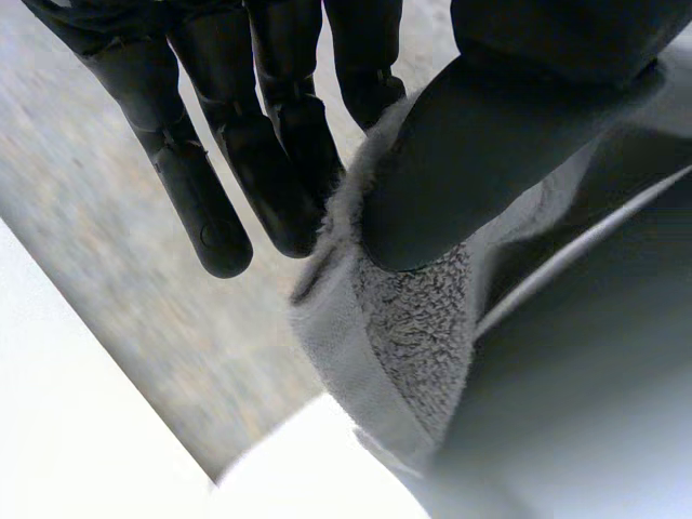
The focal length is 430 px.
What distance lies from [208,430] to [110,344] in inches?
7.28

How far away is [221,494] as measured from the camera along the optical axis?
54.4cm

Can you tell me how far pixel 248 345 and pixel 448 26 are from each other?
0.567 metres

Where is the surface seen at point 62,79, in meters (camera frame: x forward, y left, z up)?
(0.575, 0.389, 0.251)

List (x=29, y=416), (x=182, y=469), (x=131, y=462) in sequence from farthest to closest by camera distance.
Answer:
(x=182, y=469)
(x=131, y=462)
(x=29, y=416)

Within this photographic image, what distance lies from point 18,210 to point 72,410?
303 mm

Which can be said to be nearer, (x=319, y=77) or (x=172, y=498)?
(x=172, y=498)

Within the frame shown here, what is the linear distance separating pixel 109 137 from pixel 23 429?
38.6 cm

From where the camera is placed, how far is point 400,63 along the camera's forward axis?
634 millimetres

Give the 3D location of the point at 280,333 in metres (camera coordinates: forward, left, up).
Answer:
(0.623, 0.098, -0.103)

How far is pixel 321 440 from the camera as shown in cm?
52.6

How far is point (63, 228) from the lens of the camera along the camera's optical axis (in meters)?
0.580

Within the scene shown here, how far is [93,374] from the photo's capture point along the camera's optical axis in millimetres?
519

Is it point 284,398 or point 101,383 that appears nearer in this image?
point 101,383

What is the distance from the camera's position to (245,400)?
61.9 centimetres

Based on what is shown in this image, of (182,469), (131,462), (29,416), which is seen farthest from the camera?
(182,469)

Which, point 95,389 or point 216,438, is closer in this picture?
point 95,389

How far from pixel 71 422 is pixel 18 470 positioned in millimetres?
87

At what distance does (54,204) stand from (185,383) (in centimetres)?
30.6

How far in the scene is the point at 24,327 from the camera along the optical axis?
1.531ft

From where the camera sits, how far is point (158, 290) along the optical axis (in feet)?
1.966

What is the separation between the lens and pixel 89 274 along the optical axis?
1.924 ft

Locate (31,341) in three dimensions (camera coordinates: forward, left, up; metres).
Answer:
(0.462, 0.346, -0.086)
